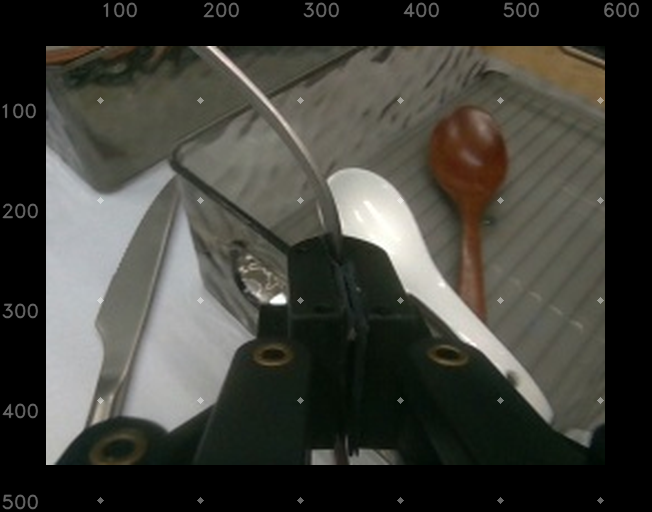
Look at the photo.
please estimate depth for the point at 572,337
21.4 cm
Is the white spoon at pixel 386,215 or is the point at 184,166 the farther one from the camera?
the white spoon at pixel 386,215
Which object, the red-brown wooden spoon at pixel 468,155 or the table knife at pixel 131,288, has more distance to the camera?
the red-brown wooden spoon
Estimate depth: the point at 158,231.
23.1 cm
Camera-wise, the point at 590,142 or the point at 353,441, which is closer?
the point at 353,441
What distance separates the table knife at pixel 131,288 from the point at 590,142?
27.2 cm
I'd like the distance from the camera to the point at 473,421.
5.9 cm
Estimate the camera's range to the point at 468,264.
22.3 cm
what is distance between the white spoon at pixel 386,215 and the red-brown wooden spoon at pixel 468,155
6.1 cm
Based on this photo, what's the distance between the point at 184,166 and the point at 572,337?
17.4 cm
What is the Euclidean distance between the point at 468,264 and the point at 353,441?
15.4 cm
